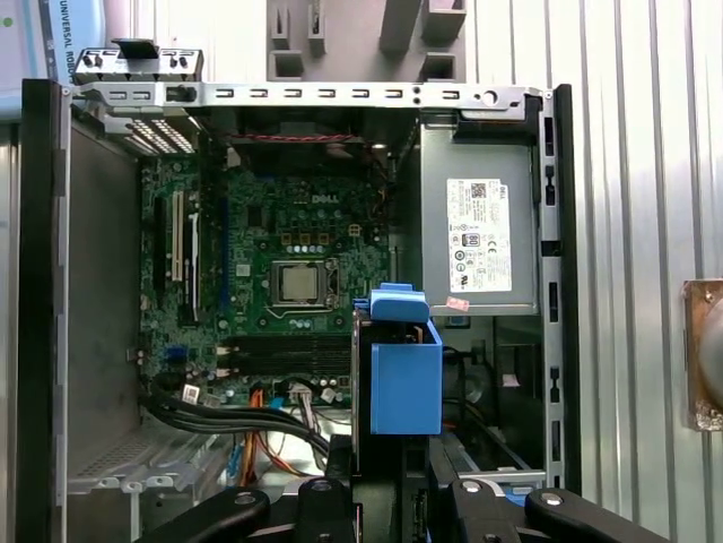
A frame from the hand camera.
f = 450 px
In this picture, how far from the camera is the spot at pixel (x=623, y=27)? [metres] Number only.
0.482

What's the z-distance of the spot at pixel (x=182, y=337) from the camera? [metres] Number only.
0.432

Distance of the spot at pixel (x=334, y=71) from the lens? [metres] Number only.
0.459

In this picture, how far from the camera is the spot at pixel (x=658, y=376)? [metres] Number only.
0.471

